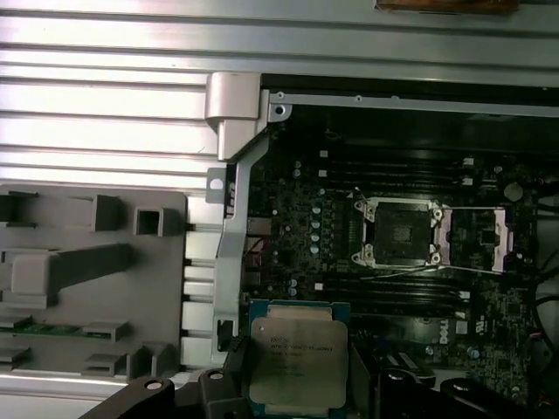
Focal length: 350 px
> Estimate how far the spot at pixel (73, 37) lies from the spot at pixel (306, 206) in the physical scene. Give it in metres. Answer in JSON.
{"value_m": 0.335}
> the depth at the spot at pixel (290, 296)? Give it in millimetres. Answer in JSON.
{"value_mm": 362}
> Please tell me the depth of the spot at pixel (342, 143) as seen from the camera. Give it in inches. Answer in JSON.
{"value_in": 14.3}
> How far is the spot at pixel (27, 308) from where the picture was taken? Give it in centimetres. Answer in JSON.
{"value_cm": 38.6}
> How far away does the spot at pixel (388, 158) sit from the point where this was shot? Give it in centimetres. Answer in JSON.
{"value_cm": 36.5}
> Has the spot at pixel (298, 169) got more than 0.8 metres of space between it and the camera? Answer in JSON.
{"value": false}
